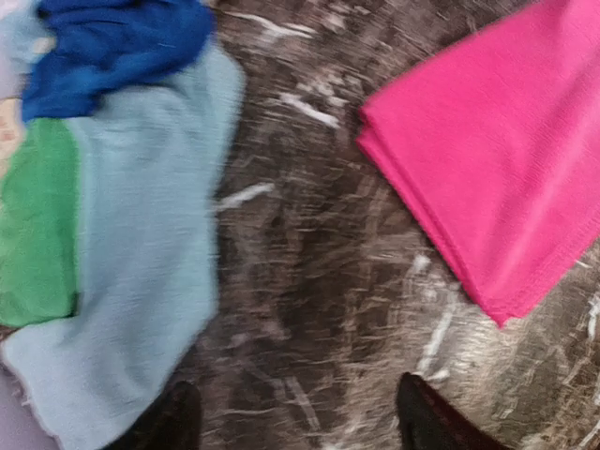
Would a person facing the camera need to reach to their right to get the pink towel at (484, 136)?
Answer:
No
If the camera swivels sideways, in which direction, right or left, does the green towel at (40, 185) get centred before it is lost?
Answer:
Left
